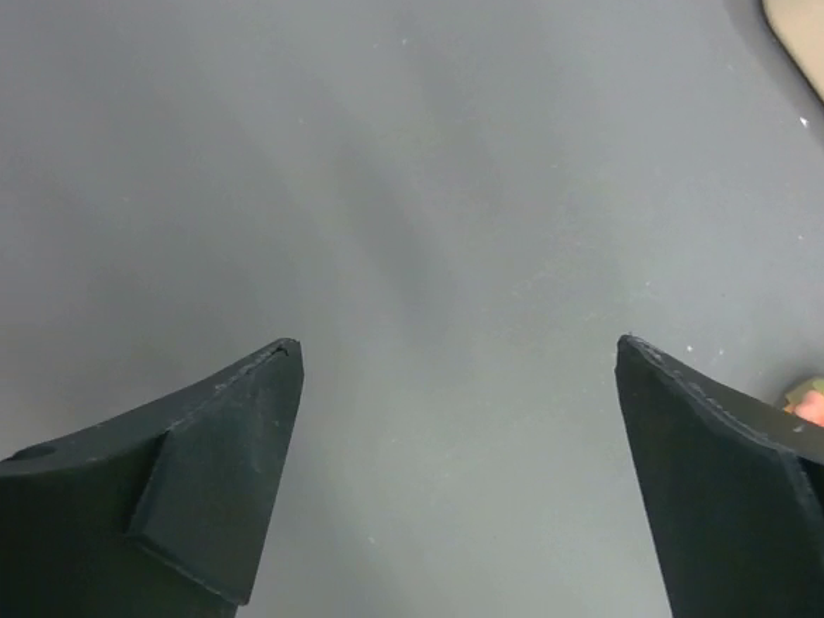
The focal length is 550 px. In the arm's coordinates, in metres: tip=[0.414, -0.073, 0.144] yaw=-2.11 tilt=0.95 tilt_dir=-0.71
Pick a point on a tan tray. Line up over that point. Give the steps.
Tan tray: at (823, 33)
Spot straight below the gripper: (404, 335)
Offset right in the image ≈ 0.224 m
Offset up in the image ≈ 0.162 m
Image right, in the arm's axes = (cos(yaw), sin(yaw)) = (cos(-2.11), sin(-2.11)) = (-0.513, -0.858)
Image up, in the arm's axes = (-sin(yaw), cos(yaw)) = (0.858, -0.513)
Move = offset right × image right + offset up × image up = 0.224 × (-0.513, -0.858) + 0.162 × (0.858, -0.513) = (0.024, -0.275) m
New position = tip + move = (0.414, -0.073) + (0.024, -0.275) = (0.438, -0.348) m
Length of the move = √(0.024² + (-0.275)²) = 0.276 m
Lined up to begin with (within 0.02 m)? 0.276 ≥ 0.02, so no
